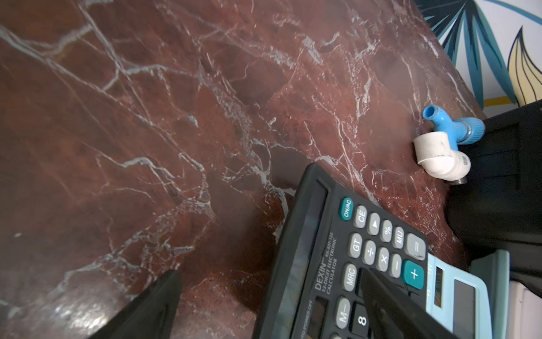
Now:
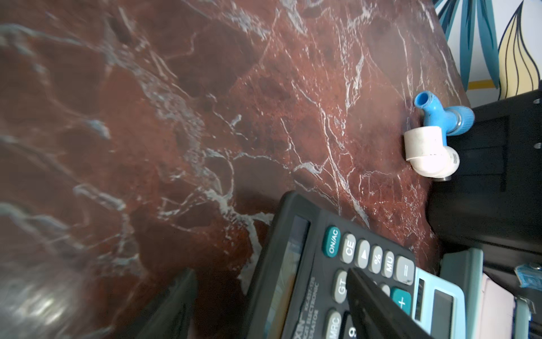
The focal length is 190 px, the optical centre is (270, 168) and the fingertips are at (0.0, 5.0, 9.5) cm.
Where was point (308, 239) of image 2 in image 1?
[326, 204]
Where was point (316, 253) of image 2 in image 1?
[333, 215]
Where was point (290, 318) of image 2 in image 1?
[314, 261]
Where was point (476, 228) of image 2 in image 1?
[495, 226]
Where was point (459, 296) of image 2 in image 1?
[481, 287]
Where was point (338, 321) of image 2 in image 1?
[353, 272]
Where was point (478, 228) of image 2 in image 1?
[496, 225]
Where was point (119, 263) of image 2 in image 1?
[199, 205]
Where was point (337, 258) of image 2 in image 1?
[351, 223]
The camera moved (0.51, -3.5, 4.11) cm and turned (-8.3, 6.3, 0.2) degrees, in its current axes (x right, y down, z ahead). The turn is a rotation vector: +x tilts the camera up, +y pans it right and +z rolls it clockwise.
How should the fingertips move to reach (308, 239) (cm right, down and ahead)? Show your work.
Same point in image 1: (326, 204)
Lens distortion: small
With the camera's turn undone = (326, 204) rotated by (8.3, -6.3, -0.2) degrees = (303, 175)
Shift in y = 175 - 239 = -64 px
Pixels from centre = 175 - 168 = 7 px
Depth = (focal length * move down - pixels from centre * move ahead) / shift = (190 * (-3.5) - 7 * 4.11) / (-64) = (-665 - 28.77) / (-64) = -693.77 / (-64) = 10.8 cm
Right of the camera ~ 2.1 cm
Down from the camera ~ 3.8 cm
Offset = (right, down, depth) - fingertips = (2.1, 3.8, 10.8) - (0.0, 5.0, 9.5) = (2.1, -1.2, 1.3) cm
Between the fingers? no
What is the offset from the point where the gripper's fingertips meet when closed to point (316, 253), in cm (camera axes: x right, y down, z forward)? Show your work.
Same point in image 1: (333, 215)
Lens distortion: small
With the camera's turn undone = (333, 215) rotated by (8.3, -6.3, -0.2) degrees = (309, 185)
Shift in y = 185 - 253 = -68 px
Pixels from centre = 185 - 168 = 17 px
Depth = (focal length * move down - pixels from centre * move ahead) / shift = (190 * (-3.5) - 17 * 4.11) / (-68) = (-665 - 69.87) / (-68) = -734.87 / (-68) = 10.8 cm
Right of the camera ~ 2.6 cm
Down from the camera ~ 4.5 cm
Offset = (right, down, depth) - fingertips = (2.6, 4.5, 10.8) - (0.0, 5.0, 9.5) = (2.6, -0.5, 1.3) cm
Between the fingers? maybe
